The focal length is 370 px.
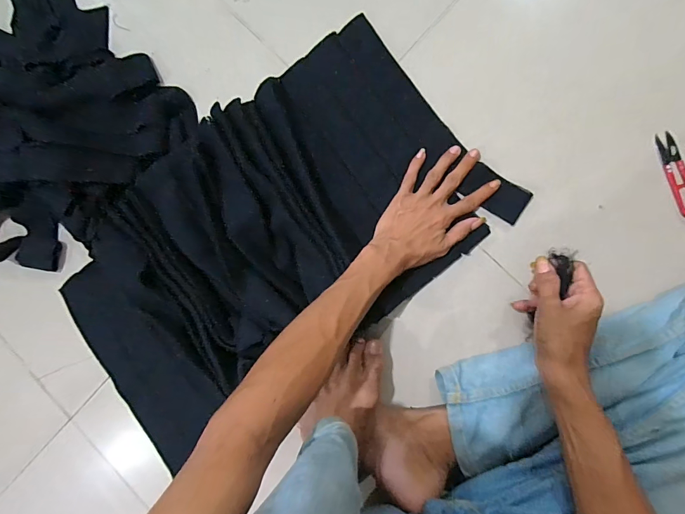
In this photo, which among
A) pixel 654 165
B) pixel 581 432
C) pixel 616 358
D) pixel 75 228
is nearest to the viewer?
pixel 581 432

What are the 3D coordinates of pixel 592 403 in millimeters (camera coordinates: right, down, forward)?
(237, 139, 328)

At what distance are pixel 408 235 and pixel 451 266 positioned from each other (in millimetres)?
81

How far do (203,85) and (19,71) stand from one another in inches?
9.89

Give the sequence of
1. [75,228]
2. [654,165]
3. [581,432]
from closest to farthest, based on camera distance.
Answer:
[581,432] → [654,165] → [75,228]

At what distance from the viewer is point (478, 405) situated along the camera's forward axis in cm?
42.4

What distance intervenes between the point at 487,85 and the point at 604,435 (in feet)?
1.372

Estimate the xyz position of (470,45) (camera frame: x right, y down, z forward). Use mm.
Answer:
(168, -276, 473)

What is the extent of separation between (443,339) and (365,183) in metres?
0.234

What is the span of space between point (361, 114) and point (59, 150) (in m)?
0.401

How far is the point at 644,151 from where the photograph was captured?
17.11 inches

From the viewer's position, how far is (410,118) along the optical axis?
1.617ft

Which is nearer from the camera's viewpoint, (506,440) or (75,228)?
(506,440)

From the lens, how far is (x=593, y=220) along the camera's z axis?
443mm

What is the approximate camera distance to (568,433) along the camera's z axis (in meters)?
0.339

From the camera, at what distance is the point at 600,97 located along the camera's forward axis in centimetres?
44.4

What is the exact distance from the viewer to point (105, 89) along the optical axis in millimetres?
534

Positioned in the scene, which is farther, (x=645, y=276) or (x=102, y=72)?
(x=102, y=72)

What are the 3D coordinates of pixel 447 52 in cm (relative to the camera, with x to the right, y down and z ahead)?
(14.0, -26.9, 48.0)

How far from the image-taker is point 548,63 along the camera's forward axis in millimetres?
454

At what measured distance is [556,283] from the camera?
1.259 ft

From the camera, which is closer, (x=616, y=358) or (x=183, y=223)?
(x=616, y=358)

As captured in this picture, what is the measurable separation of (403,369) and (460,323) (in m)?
0.100
